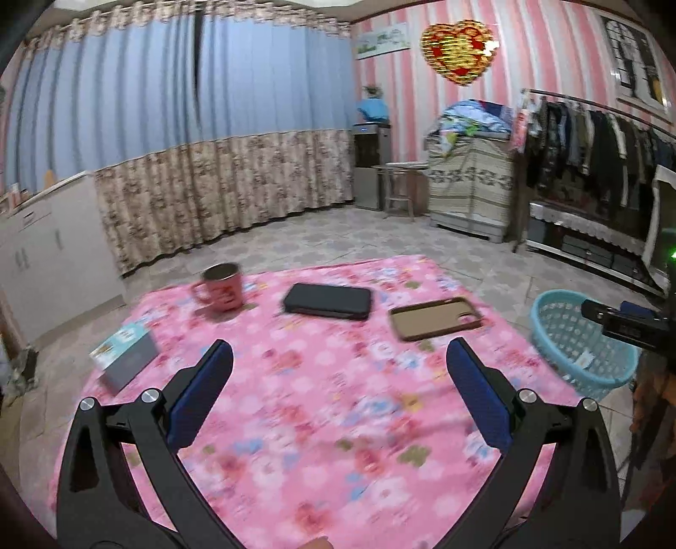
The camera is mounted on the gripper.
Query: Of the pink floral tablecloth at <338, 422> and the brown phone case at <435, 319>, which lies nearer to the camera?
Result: the pink floral tablecloth
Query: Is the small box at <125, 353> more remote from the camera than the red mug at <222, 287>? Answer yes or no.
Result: no
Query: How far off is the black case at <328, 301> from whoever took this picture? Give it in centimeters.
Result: about 44.4 cm
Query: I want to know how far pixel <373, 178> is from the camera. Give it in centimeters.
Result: about 284.8 cm
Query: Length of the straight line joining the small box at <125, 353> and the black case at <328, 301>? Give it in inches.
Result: about 13.7 in
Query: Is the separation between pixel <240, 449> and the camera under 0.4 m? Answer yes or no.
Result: yes
